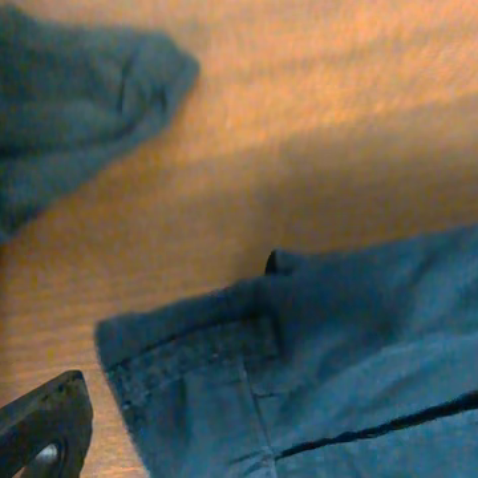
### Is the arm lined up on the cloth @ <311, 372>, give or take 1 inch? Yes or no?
no

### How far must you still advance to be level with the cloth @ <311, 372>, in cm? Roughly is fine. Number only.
8

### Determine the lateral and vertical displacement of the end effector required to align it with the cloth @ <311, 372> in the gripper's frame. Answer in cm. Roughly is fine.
1 to the right, 7 down

